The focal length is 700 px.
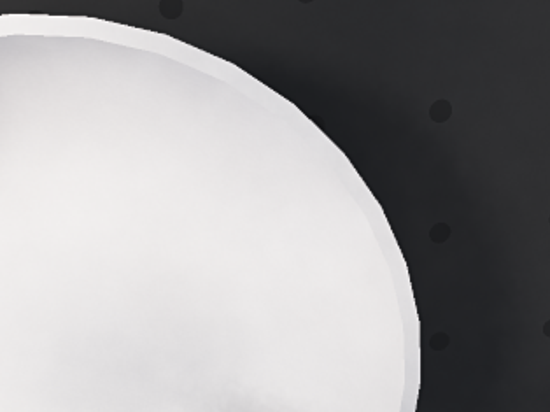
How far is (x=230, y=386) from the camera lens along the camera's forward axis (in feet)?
0.520

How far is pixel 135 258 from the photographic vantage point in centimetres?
14.8

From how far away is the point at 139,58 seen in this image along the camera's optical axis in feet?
0.377

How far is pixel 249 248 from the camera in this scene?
0.484 ft

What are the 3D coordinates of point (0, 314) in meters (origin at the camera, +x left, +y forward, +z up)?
(0.060, 0.146, -0.024)

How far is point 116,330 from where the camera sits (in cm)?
15.1

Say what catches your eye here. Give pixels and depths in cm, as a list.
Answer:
- bowl [53,337]: 14.9 cm

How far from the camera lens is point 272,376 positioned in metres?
0.155

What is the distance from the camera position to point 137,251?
147 mm

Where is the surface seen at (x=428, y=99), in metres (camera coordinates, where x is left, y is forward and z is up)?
(-0.031, 0.153, 0.022)

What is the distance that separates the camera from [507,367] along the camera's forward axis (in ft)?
0.569
